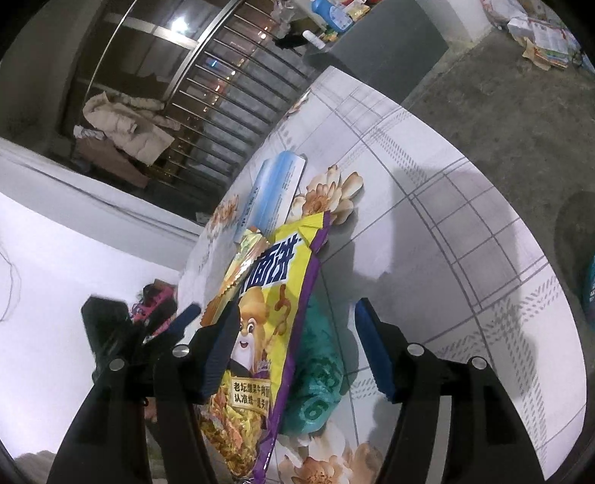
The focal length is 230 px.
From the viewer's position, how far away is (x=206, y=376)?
0.220 ft

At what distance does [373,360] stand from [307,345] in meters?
0.072

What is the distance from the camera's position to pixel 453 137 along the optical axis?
2.055ft

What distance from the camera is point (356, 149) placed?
0.779 feet

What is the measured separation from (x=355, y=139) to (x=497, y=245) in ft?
0.625

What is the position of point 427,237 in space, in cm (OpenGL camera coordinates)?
(9.0, 0.4, -14.6)

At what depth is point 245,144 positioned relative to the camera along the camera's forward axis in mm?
2397

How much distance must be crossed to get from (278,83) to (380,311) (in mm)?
2435

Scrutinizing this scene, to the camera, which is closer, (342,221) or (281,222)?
(342,221)

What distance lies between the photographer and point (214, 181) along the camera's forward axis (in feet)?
8.747

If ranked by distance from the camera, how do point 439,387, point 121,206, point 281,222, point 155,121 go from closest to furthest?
1. point 439,387
2. point 281,222
3. point 121,206
4. point 155,121

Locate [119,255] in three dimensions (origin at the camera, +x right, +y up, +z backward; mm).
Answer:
(-1116, -73, -1163)

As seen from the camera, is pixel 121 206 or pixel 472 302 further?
pixel 121 206

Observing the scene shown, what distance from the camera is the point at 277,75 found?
6.162 ft

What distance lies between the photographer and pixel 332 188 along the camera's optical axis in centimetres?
24.6

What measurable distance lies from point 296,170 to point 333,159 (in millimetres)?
56

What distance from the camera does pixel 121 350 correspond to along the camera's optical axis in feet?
0.612

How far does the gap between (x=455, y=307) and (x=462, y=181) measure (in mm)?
89

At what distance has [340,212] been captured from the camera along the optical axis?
0.734 ft

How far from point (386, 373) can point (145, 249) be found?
1.578 meters

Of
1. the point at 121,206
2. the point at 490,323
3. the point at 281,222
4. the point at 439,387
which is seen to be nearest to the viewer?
the point at 439,387

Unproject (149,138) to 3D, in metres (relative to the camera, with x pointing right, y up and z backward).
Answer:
(-1.207, 0.858, -1.521)

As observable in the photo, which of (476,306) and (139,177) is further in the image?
(139,177)
